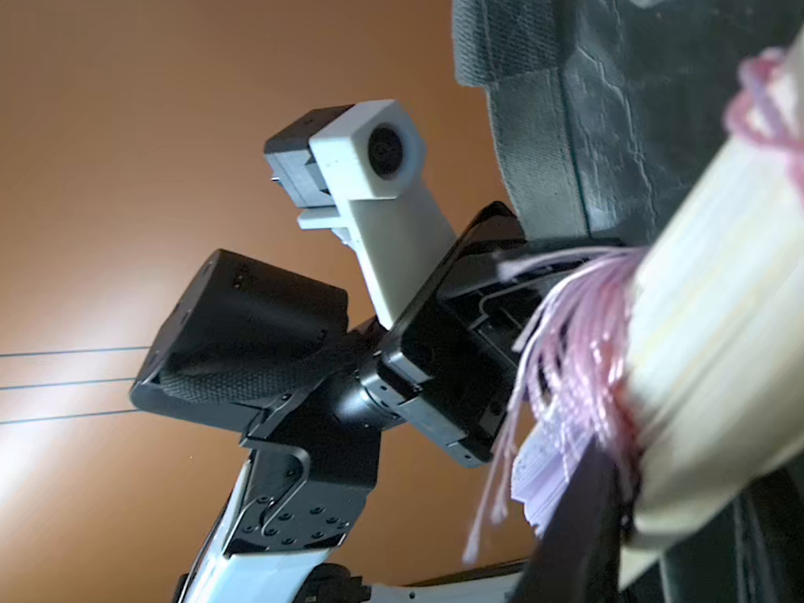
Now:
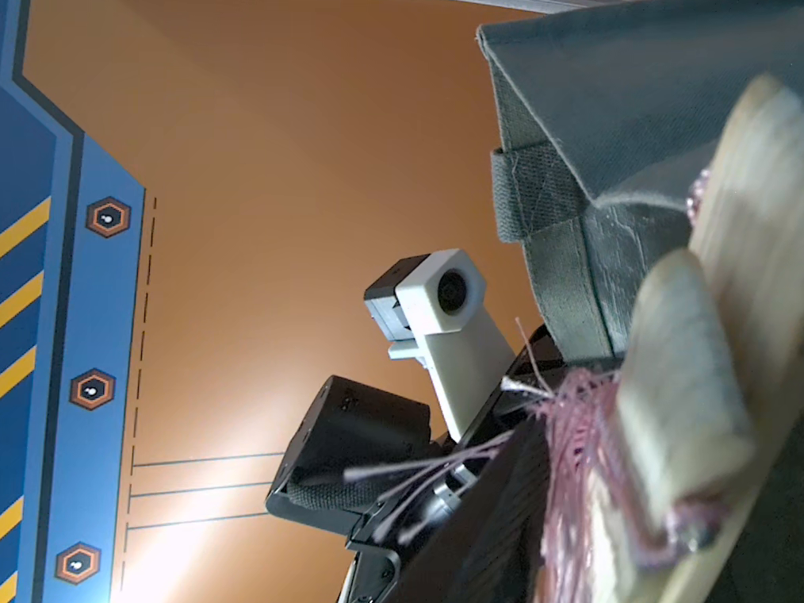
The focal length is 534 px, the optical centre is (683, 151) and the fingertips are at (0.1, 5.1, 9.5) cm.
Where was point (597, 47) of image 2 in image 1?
out of view
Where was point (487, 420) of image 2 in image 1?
[427, 305]
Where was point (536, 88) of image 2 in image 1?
out of view
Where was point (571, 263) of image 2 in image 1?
[545, 123]
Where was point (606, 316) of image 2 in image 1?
[585, 188]
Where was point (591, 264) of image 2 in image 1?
[570, 126]
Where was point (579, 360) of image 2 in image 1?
[545, 239]
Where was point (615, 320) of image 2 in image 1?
[596, 193]
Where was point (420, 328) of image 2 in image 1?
[343, 192]
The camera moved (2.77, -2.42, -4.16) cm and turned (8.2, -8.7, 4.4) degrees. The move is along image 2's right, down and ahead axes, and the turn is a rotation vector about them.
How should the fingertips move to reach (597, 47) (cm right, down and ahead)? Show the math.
In image 1: out of view, so can't triangulate
Depth ≈ 21.3 cm
Right of the camera ≈ -3.4 cm
Down from the camera ≈ -3.9 cm
From the fingertips = (right, down, depth) - fingertips = (-3.4, -3.9, 21.3) - (0.1, 5.1, 9.5) = (-3.5, -9.0, 11.8) cm
Would the fingertips close on that exact spot? no
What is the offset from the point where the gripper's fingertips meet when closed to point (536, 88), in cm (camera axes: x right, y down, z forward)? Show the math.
In image 1: out of view, so can't triangulate
Depth ≈ 18.8 cm
Right of the camera = (x - centre x) × depth / focal length = (536 - 683) × 18.8 / 534 = -5.2 cm
Down from the camera = (y - centre y) × depth / focal length = (88 - 151) × 18.8 / 534 = -2.2 cm
From the fingertips = (right, down, depth) - fingertips = (-5.2, -2.2, 18.8) - (0.1, 5.1, 9.5) = (-5.3, -7.3, 9.3) cm
Would the fingertips close on that exact spot? no
